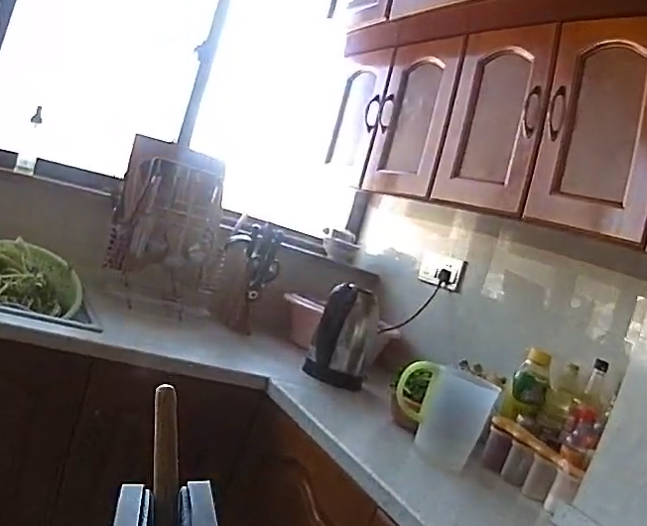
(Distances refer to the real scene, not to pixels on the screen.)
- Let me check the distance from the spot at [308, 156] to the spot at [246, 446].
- 1.05 m.
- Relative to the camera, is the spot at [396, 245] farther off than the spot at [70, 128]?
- Yes.
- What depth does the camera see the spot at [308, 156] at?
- 1.98 m.
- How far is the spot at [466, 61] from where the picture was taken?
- 1.37 m.
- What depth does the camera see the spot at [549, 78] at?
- 1.13 m.
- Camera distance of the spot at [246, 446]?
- 1.23 m.
